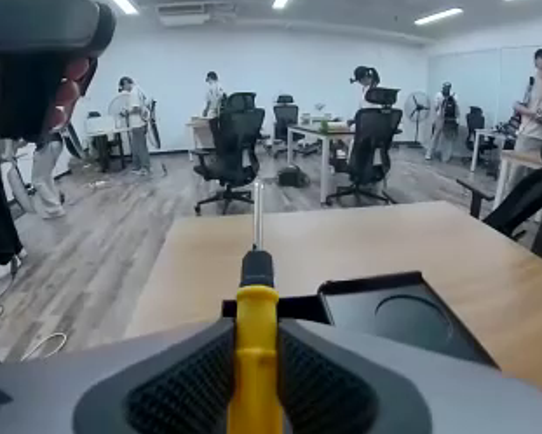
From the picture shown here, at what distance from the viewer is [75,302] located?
1378mm

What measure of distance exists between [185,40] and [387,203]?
484.2cm

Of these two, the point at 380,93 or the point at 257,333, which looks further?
the point at 380,93

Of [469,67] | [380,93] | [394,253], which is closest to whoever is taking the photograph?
[394,253]

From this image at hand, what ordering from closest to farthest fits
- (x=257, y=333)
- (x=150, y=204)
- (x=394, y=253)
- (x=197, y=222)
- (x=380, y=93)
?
(x=257, y=333) < (x=394, y=253) < (x=197, y=222) < (x=380, y=93) < (x=150, y=204)

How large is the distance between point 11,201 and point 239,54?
479.0cm

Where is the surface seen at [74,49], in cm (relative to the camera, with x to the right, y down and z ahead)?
(-9.6, -8.0, 9.4)

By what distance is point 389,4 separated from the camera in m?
4.582

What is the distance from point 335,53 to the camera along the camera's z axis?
200.36 inches

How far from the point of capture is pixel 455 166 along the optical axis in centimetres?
441.9

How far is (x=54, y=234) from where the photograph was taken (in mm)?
2115

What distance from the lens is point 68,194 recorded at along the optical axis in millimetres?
3129

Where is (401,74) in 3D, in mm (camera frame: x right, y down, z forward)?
(3174, -3338, 5446)

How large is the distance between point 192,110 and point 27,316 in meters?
4.760

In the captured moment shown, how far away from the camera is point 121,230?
88.87 inches

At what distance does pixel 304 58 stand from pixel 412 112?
301.7 centimetres

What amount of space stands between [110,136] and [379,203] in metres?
4.641

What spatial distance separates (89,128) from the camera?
389.7cm

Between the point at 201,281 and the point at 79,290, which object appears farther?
the point at 79,290

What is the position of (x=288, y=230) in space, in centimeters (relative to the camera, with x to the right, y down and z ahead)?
(4.1, 3.3, 61.8)

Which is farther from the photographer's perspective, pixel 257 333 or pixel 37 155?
pixel 37 155

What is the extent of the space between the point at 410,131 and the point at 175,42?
5817 mm

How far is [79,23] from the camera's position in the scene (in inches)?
3.39
